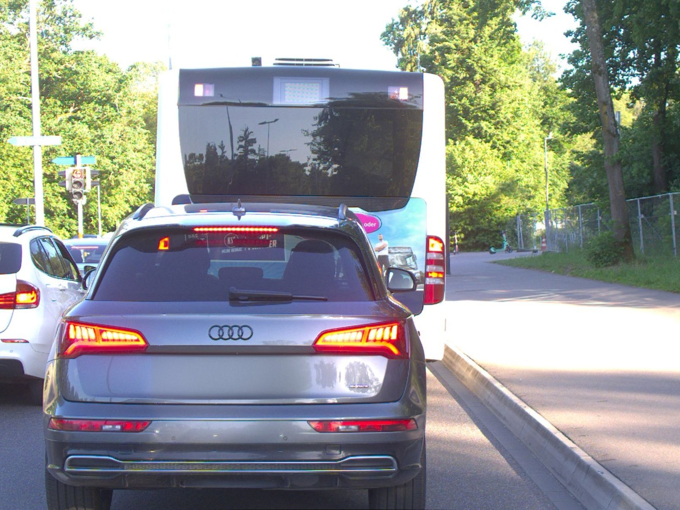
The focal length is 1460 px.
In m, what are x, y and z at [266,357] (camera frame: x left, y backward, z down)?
(0.33, -6.56, 0.46)

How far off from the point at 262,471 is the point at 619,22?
143 feet

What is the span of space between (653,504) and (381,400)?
161 cm

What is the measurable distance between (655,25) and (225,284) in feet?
131

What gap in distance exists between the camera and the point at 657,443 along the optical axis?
358 inches

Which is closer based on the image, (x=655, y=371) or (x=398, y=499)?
(x=398, y=499)

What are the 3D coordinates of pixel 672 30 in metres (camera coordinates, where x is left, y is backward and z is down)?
(-10.52, -46.15, -7.06)

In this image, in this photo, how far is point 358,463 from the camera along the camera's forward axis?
6526 millimetres

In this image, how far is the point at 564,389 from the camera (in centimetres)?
1212

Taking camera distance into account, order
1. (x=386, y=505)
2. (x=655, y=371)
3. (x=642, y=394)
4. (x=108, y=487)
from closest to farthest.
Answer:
(x=108, y=487) < (x=386, y=505) < (x=642, y=394) < (x=655, y=371)

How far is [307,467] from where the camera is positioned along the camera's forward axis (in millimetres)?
6490

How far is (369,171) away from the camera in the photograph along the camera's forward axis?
1238 cm

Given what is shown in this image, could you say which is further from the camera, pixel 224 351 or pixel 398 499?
pixel 398 499

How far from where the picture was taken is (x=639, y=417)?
404 inches

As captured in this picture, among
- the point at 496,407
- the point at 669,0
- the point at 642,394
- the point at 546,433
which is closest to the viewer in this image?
the point at 546,433

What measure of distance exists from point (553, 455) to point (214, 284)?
3663 mm

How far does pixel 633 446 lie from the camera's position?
9.03m

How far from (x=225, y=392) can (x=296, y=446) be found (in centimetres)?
40

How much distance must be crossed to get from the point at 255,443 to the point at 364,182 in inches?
238

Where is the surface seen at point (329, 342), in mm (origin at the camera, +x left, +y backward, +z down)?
(49, -6544, 392)

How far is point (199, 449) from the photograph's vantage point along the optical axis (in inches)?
254

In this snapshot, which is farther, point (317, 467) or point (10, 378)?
point (10, 378)

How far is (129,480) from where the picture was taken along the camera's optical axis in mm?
6528
